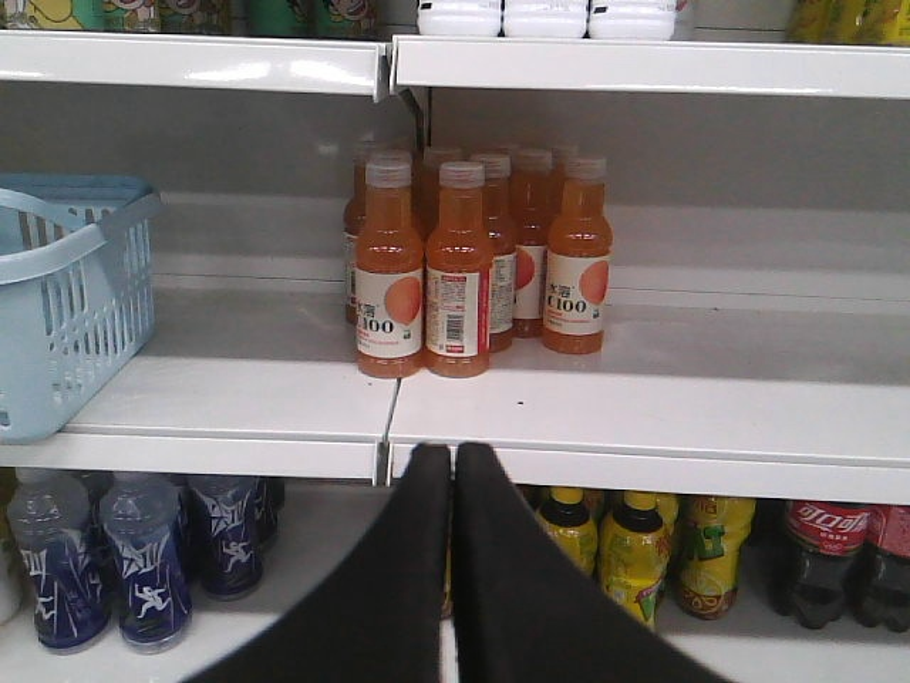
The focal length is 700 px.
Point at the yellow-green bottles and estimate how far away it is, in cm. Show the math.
Position in the image: (640, 548)
Endpoints: (598, 552), (669, 563)
Apparent size = √((669 − 598)² + (563 − 552)²) = 72 px
True size ≈ 6.7 cm
Distance from the camera = focal length × true size / apparent size = 700 × 6.7 / 72 = 65.1 cm
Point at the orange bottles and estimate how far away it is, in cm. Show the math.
Position in the image: (462, 271)
Endpoints: (457, 377), (460, 160)
Apparent size = √((460 − 457)² + (377 − 160)²) = 217 px
True size ≈ 20.0 cm
Distance from the camera = focal length × true size / apparent size = 700 × 20.0 / 217 = 64.5 cm
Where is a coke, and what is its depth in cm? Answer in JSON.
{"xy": [829, 558], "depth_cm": 73.6}
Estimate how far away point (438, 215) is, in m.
0.655
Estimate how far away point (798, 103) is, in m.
0.783
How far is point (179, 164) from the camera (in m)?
0.835
